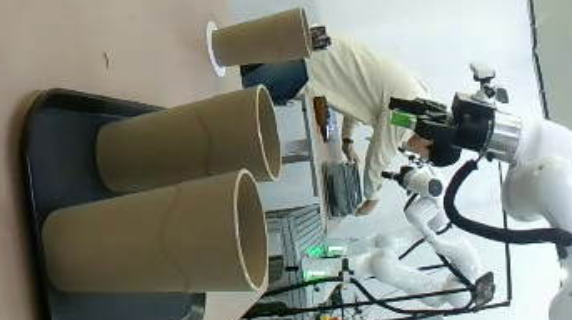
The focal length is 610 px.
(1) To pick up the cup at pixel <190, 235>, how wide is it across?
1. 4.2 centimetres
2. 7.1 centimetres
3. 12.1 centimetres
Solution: 2
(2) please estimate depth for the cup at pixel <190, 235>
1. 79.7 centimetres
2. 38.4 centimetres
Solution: 2
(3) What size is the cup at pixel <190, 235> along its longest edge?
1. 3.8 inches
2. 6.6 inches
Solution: 2
